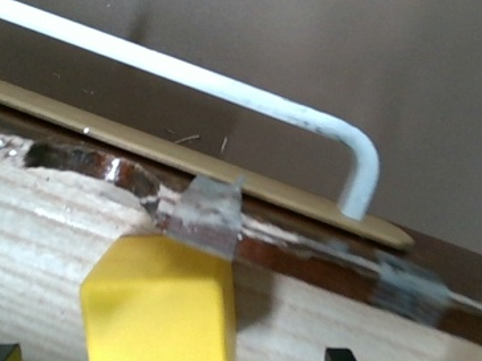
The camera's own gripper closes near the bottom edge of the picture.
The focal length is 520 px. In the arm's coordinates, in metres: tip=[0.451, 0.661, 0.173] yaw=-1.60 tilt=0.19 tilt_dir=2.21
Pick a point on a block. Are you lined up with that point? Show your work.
Block: pixel (158, 323)
Going straight down, the gripper lands at: (182, 346)
Offset right in the image ≈ -0.008 m
Offset up in the image ≈ 0.009 m
Image right, in the arm's axes = (cos(yaw), sin(yaw)) = (cos(-1.60), sin(-1.60)) = (-0.029, -1.000)
Image up, in the arm's axes = (-sin(yaw), cos(yaw)) = (1.000, -0.029)
Move = offset right × image right + offset up × image up = -0.008 × (-0.029, -1.000) + 0.009 × (1.000, -0.029) = (0.009, 0.008) m
Target = tip + move = (0.451, 0.661) + (0.009, 0.008) = (0.460, 0.669) m
Distance to move = √(0.009² + 0.008²) = 0.012 m
Lined up (within 0.02 m)? 0.012 < 0.02, so yes
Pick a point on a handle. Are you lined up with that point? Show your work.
Handle: pixel (173, 71)
Going straight down, the gripper lands at: (182, 346)
Offset right in the image ≈ -0.006 m
Offset up in the image ≈ 0.090 m
Image right, in the arm's axes = (cos(yaw), sin(yaw)) = (cos(-1.60), sin(-1.60)) = (-0.029, -1.000)
Image up, in the arm's axes = (-sin(yaw), cos(yaw)) = (1.000, -0.029)
Move = offset right × image right + offset up × image up = -0.006 × (-0.029, -1.000) + 0.090 × (1.000, -0.029) = (0.090, 0.003) m
Target = tip + move = (0.451, 0.661) + (0.090, 0.003) = (0.541, 0.664) m
Distance to move = √(0.090² + 0.003²) = 0.090 m
Lined up (within 0.02 m)? 0.090 ≥ 0.02, so no
